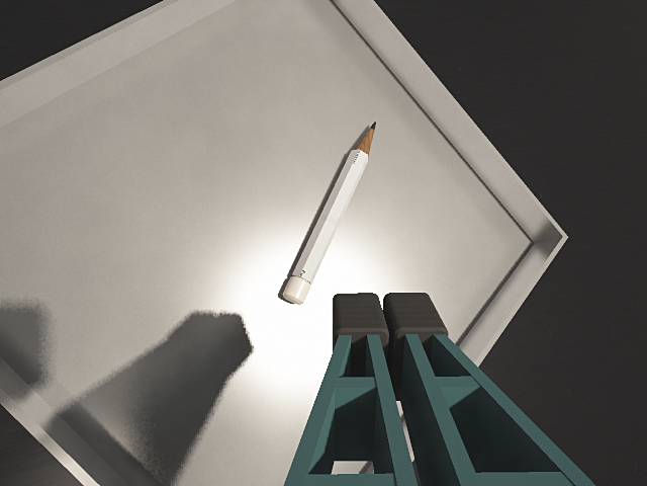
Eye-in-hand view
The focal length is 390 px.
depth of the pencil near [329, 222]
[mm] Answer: 167
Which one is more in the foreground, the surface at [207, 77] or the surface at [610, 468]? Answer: surface at [207, 77]
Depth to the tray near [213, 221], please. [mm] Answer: 160
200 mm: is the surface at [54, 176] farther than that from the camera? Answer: No.
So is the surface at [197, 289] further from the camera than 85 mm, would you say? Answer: Yes.
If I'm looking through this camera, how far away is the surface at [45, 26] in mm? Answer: 156
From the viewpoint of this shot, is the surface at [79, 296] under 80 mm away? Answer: No.
